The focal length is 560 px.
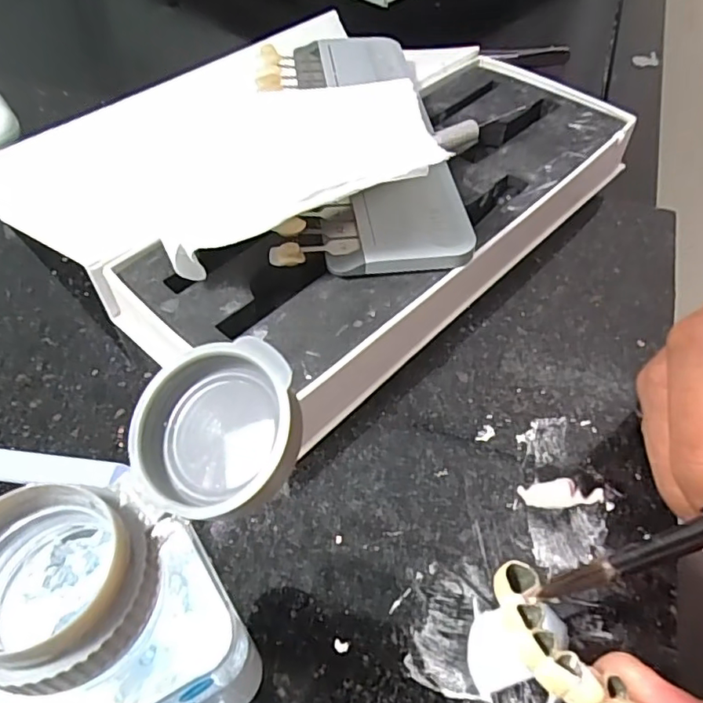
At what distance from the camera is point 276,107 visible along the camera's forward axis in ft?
0.76

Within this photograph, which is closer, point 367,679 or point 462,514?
point 367,679

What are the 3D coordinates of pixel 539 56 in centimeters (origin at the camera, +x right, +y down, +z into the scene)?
(12.3, -19.2, 37.4)

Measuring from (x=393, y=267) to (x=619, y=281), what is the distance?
9.6 centimetres

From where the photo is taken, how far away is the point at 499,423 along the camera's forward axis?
0.575 feet

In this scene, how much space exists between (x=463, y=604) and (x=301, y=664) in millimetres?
43

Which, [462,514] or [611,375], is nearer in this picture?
[462,514]

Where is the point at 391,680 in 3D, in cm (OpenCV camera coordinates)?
(1.0, 7.8, 12.9)

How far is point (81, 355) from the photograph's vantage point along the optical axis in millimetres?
192

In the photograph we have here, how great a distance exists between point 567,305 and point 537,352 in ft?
0.09

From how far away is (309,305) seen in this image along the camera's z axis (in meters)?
0.17

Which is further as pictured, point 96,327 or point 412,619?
point 96,327

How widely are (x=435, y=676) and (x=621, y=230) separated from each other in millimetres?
189

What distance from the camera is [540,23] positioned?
0.52 metres

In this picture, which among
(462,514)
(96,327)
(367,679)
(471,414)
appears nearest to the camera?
(367,679)

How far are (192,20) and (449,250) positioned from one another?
41.9 centimetres

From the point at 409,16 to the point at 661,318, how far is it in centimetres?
29.1

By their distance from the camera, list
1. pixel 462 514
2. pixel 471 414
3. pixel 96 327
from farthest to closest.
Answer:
pixel 96 327 → pixel 471 414 → pixel 462 514

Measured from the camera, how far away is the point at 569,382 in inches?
7.28

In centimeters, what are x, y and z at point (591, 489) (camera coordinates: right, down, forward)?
(7.0, 4.0, 16.0)

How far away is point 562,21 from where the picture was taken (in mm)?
553

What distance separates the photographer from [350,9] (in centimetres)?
38.2

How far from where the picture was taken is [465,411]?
0.584ft
